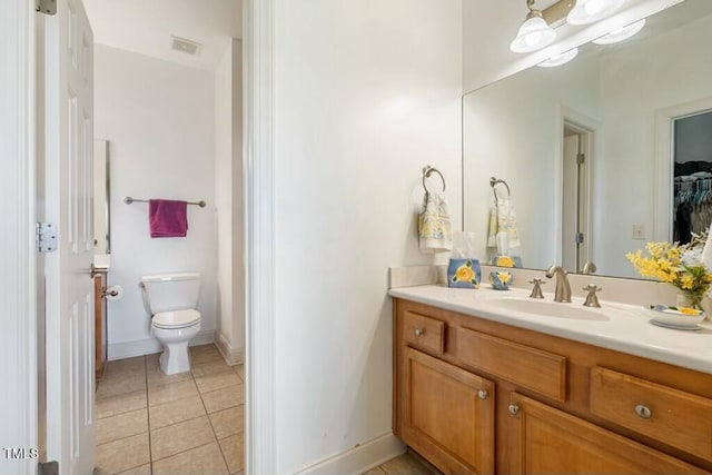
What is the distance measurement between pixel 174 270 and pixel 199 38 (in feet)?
6.37

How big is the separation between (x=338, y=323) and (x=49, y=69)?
133 cm

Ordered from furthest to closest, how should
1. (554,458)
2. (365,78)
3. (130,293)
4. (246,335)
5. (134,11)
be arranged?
(130,293) > (134,11) > (365,78) > (246,335) > (554,458)

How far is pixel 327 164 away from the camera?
4.63ft

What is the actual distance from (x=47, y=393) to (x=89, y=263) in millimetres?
608

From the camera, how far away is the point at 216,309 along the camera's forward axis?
313 cm

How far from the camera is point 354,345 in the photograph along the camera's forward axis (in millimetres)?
1490

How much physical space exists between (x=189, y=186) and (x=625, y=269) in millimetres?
3166

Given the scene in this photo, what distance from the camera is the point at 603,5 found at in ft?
4.27

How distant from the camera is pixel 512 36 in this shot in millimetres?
1660

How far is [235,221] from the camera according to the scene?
267cm

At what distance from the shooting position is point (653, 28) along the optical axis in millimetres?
1223

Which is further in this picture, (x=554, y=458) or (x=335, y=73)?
(x=335, y=73)

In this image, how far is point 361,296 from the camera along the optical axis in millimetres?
1508

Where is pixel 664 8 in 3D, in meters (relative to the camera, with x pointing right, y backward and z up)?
(1.13, -1.20, 0.84)

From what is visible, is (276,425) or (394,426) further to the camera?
(394,426)

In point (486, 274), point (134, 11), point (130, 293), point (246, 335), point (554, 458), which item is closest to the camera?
point (554, 458)

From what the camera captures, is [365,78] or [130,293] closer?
[365,78]

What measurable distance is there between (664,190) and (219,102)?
3.18 m

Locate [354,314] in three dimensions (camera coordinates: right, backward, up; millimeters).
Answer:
(-8, -1489, -349)

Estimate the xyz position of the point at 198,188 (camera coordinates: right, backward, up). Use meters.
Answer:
(-1.47, -3.05, 0.46)

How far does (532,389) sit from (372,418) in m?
0.79

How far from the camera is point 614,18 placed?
1312 millimetres
